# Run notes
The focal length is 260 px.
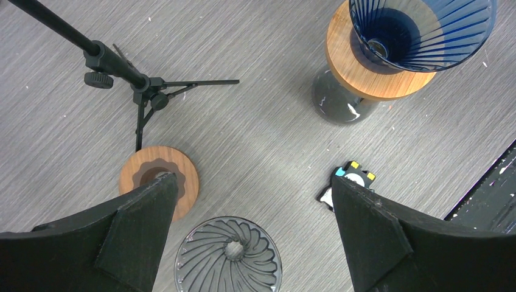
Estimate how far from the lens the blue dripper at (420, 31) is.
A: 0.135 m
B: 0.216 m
B: 0.216 m

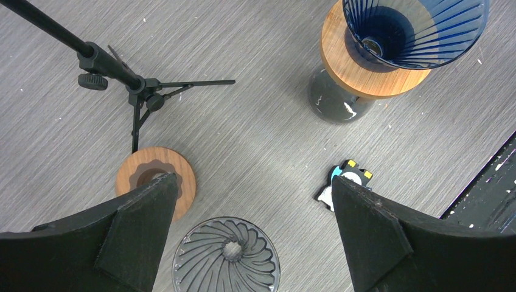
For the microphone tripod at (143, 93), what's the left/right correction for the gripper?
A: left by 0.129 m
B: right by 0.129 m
A: left by 0.129 m

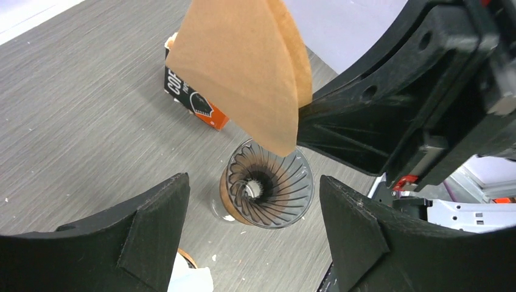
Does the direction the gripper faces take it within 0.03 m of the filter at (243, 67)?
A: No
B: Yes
A: No

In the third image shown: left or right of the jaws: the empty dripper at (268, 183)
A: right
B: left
A: right

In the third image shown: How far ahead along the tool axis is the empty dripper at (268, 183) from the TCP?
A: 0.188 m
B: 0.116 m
B: 0.116 m

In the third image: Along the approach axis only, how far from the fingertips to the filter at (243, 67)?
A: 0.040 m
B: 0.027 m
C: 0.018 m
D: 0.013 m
A: 0.040 m

